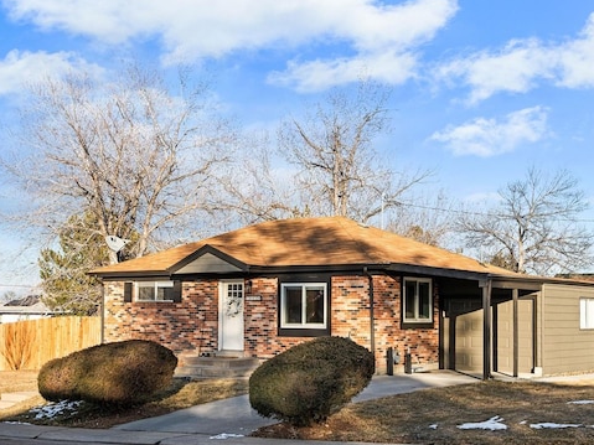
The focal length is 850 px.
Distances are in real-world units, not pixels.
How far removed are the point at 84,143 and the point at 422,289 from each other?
54.3 ft

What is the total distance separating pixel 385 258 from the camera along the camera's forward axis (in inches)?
874

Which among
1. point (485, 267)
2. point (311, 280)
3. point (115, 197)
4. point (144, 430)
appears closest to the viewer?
point (144, 430)

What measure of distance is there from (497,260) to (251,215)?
54.0 feet

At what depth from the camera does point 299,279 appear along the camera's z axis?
2291cm

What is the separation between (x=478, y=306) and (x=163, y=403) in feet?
32.8

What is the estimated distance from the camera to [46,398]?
1692 centimetres

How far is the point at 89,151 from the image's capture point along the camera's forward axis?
34.3m

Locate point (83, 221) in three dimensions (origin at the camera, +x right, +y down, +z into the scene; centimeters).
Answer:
(-879, -5, 3483)

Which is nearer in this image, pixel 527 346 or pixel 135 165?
pixel 527 346

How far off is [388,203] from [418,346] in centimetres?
1984

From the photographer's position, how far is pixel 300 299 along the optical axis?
22983mm

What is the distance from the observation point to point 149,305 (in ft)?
84.2

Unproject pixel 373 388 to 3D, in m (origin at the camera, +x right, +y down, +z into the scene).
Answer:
(1.69, 3.66, 18.80)

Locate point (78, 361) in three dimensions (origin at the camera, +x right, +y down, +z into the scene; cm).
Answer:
(-427, 272, 1658)

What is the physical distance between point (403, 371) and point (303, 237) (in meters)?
5.57

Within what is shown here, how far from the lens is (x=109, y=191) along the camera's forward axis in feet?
115

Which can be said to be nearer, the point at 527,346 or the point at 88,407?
the point at 88,407

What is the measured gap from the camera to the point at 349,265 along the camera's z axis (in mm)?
21894

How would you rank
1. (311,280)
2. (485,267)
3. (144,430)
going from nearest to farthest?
(144,430), (311,280), (485,267)

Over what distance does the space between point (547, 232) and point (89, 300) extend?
25.9 m

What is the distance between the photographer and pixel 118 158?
34.8 metres
